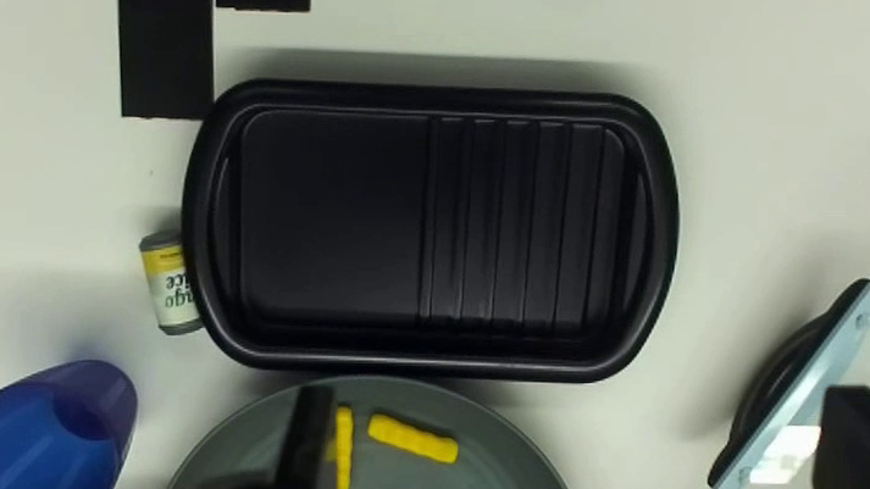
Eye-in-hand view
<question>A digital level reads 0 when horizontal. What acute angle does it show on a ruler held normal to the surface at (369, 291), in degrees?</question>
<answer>Approximately 89°.</answer>
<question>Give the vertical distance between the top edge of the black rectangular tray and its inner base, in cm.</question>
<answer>Approximately 3 centimeters.</answer>
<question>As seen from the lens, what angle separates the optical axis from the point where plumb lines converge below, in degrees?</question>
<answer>Approximately 11°.</answer>
